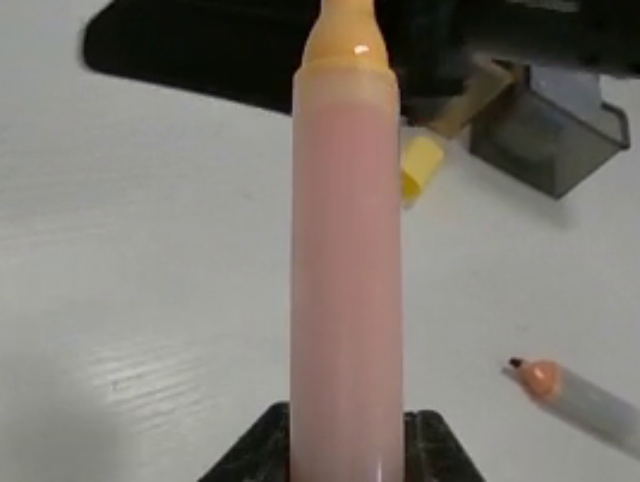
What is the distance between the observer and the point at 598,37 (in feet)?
0.786

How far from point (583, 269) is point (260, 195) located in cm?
22.4

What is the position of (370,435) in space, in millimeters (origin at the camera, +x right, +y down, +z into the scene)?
(6, 23, 109)

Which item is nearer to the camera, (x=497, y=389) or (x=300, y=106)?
(x=300, y=106)

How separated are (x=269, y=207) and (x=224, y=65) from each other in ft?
0.744

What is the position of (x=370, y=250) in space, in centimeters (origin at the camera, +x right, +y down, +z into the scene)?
(0.6, 0.1, 11.5)

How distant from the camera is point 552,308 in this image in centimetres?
54.4

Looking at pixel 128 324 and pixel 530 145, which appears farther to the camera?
pixel 530 145

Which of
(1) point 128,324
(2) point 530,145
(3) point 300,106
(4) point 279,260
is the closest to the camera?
(3) point 300,106

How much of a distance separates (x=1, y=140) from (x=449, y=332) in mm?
235

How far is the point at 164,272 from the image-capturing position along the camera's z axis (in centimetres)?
42.2

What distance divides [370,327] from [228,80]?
150mm

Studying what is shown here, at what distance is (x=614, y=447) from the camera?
0.506m

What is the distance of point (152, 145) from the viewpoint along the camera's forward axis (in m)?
0.459

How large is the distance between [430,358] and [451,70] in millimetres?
247

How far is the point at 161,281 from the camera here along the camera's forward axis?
0.418 meters

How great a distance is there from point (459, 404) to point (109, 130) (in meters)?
0.214

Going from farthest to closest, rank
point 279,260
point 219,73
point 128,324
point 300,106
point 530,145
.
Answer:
point 530,145, point 279,260, point 128,324, point 219,73, point 300,106

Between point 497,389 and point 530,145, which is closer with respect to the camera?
point 497,389

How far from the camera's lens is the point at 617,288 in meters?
0.588

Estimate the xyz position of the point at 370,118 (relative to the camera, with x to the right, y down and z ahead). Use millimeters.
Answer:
(7, -15, 120)

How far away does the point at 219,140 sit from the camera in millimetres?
483

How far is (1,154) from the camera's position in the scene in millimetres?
414
